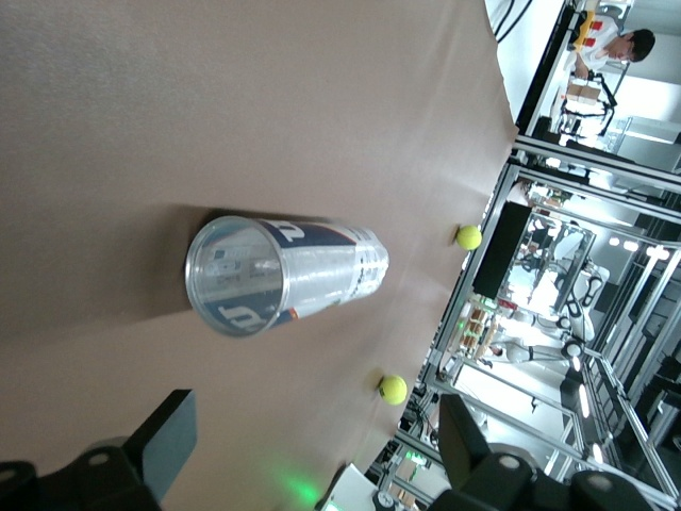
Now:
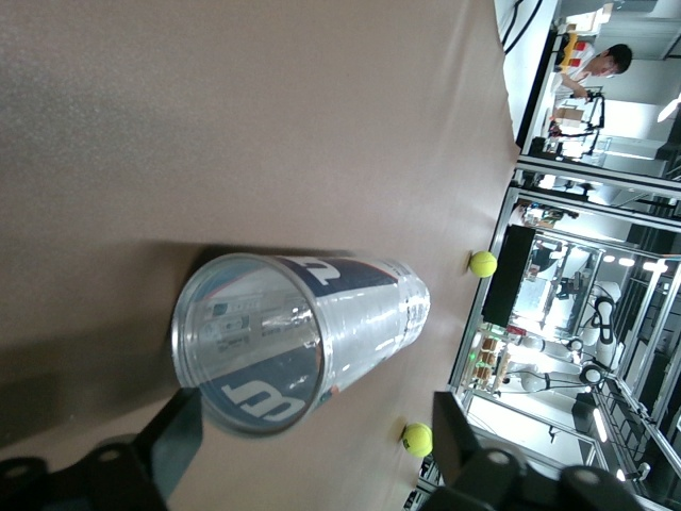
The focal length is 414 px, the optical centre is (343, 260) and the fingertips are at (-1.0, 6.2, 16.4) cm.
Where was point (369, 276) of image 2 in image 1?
[329, 238]
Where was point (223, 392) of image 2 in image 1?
[219, 311]
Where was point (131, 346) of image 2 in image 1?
[159, 272]
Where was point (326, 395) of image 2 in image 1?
[283, 316]
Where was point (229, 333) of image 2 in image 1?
[225, 272]
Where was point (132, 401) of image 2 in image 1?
[159, 309]
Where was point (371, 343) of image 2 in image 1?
[325, 288]
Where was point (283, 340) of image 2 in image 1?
[266, 281]
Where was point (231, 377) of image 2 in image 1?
[225, 302]
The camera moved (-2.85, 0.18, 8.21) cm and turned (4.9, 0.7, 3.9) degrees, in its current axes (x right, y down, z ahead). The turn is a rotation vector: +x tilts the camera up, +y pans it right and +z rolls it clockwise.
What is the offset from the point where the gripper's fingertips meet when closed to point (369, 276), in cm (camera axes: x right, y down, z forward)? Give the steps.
Match in image 1: (329, 238)
Lens distortion: small
Corrected for the turn = (329, 238) rotated by (-4.9, -0.7, -3.9) degrees = (324, 275)
Shift in x = 324 - 369 = -45 px
Pixels from centre = 324 - 343 = -19 px
Depth = (focal length * move right - pixels from centre * move ahead) / shift = (414 * (-2.85) - (-19) * 8.21) / (-45) = (-1179.9 - (-155.99)) / (-45) = -1023.91 / (-45) = 22.8 cm
Right of the camera = (x - centre x) * depth / focal length = (369 - 343) * 22.8 / 414 = 1.4 cm
Down from the camera = (y - centre y) * depth / focal length = (276 - 260) * 22.8 / 414 = 0.9 cm
From the fingertips = (right, down, depth) - fingertips = (1.4, 0.9, 22.8) - (-1.0, 6.2, 16.4) = (2.4, -5.3, 6.4) cm
Is that point where the fingertips would close? no
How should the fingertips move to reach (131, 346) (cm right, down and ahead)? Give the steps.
Match in image 1: (159, 272)
Lens distortion: small
Corrected for the turn = (159, 272) rotated by (-4.9, -0.7, -3.9) degrees = (154, 321)
Shift in y = 321 - 346 = -25 px
Pixels from centre = 321 - 260 = 61 px
Depth = (focal length * move down - pixels from centre * move ahead) / shift = (414 * 0.18 - 61 * 8.21) / (-25) = (74.52 - 500.81) / (-25) = -426.29 / (-25) = 17.1 cm
Right of the camera = (x - centre x) * depth / focal length = (131 - 343) * 17.1 / 414 = -8.8 cm
Down from the camera = (y - centre y) * depth / focal length = (346 - 260) * 17.1 / 414 = 3.6 cm
From the fingertips = (right, down, depth) - fingertips = (-8.8, 3.6, 17.1) - (-1.0, 6.2, 16.4) = (-7.8, -2.6, 0.7) cm
Is that point where the fingertips would close? no
